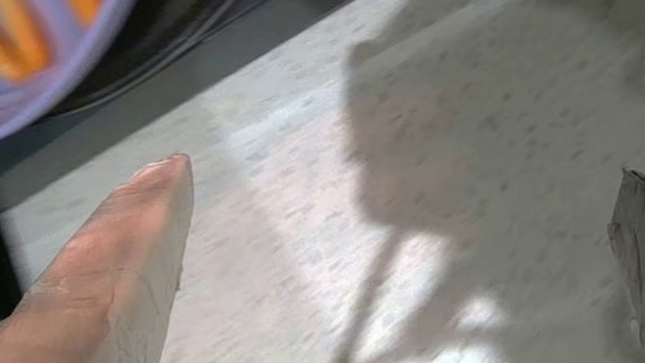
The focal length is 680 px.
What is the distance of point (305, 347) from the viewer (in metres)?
0.257

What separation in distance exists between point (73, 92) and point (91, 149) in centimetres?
5.5

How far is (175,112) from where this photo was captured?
281 mm

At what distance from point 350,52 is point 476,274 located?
0.092 meters

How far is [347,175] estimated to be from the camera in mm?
250

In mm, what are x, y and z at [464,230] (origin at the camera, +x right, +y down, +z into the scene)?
(49, 17, 233)

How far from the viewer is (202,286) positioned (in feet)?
0.901

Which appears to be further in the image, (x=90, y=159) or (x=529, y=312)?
(x=90, y=159)

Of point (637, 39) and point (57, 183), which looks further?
point (57, 183)

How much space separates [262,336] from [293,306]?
0.019 m

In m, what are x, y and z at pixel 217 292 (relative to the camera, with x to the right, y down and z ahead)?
(-0.042, 0.045, 0.272)

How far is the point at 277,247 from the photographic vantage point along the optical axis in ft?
0.857

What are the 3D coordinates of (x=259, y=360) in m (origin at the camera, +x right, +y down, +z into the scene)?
(-0.025, 0.071, 0.265)

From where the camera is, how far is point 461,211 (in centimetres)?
23.3

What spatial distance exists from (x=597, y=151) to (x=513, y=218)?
0.034 meters

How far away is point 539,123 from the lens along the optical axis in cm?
22.3

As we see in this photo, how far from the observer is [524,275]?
22.4 cm

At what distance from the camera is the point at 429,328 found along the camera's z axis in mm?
238

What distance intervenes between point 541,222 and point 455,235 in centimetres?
2.9

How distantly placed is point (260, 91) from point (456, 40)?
7.8 centimetres

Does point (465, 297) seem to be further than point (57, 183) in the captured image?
No
